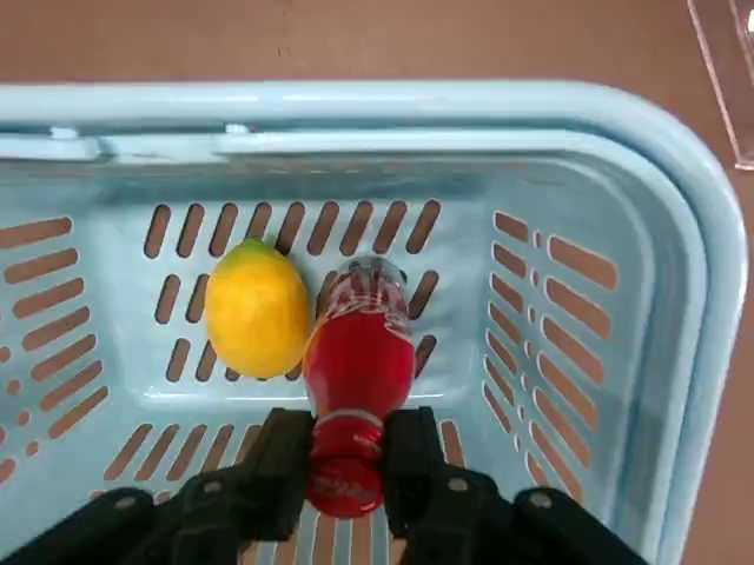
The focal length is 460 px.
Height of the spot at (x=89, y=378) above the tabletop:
35 mm
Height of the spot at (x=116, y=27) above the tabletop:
0 mm
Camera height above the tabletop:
297 mm
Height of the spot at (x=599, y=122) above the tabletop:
178 mm
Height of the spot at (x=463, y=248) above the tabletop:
0 mm
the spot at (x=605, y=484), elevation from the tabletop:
157 mm
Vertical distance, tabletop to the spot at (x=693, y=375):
177 mm
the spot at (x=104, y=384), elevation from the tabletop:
24 mm
